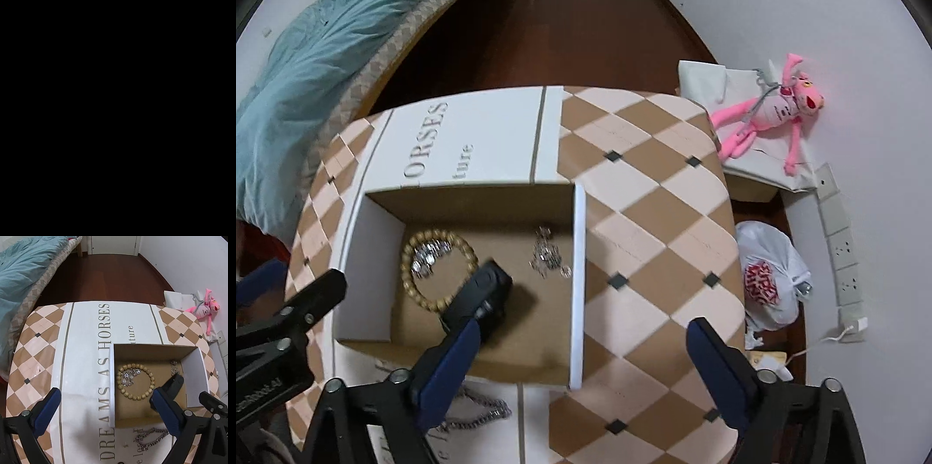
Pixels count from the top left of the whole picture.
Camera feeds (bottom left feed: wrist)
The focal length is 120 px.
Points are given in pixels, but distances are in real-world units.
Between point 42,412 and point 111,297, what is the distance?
3.503 feet

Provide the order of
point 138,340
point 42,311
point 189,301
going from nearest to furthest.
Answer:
point 138,340, point 42,311, point 189,301

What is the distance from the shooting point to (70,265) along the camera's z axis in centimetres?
132.3

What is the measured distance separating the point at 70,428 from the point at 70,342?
0.181 meters

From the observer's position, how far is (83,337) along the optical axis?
0.257 meters

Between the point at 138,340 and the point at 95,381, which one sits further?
the point at 138,340

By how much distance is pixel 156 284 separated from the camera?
1.207 meters

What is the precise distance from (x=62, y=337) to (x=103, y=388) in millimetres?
150

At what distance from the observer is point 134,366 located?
0.746 feet

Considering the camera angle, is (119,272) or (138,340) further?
(119,272)

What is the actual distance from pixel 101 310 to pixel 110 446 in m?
0.315

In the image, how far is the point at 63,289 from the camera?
1011 millimetres

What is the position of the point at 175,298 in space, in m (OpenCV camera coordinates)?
(0.482, -0.400, 0.760)

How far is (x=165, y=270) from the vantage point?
1.087 metres

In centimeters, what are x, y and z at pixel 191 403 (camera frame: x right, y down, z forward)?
(17.0, 11.3, 19.1)

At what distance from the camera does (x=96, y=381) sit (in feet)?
0.710

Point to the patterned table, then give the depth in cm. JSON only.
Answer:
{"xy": [33, 347], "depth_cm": 23.3}

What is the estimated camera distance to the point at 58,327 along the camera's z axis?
264mm
